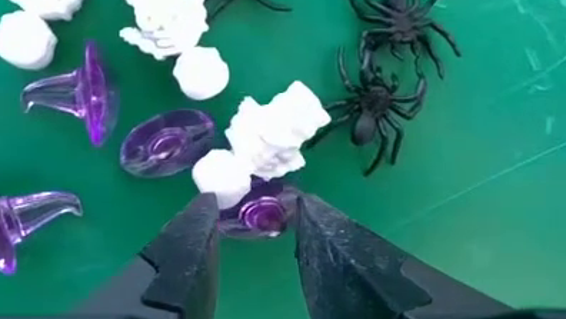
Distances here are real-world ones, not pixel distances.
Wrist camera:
* **direct distance the spot at pixel (478, 303)–the spot at pixel (328, 126):** 2.5 inches
* **direct distance the spot at pixel (289, 205)–the spot at pixel (210, 155):** 0.9 inches
* **direct distance the spot at pixel (277, 238)–the spot at pixel (16, 268):** 2.6 inches
* **camera range to the spot at pixel (289, 205):** 4.7 inches
* **the spot at pixel (478, 303) z distance from camera:** 2.6 inches
* **the spot at pixel (210, 155) range from camera:** 4.4 inches
* **the spot at pixel (277, 238) observed depth:** 4.9 inches
